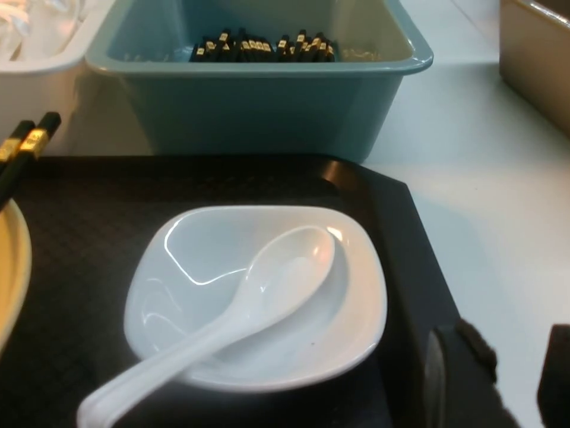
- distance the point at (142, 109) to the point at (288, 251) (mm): 157
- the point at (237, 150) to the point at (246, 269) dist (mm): 137
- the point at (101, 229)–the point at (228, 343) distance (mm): 143
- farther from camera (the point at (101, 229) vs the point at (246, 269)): point at (101, 229)
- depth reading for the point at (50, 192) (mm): 372
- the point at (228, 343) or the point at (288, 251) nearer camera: point at (228, 343)
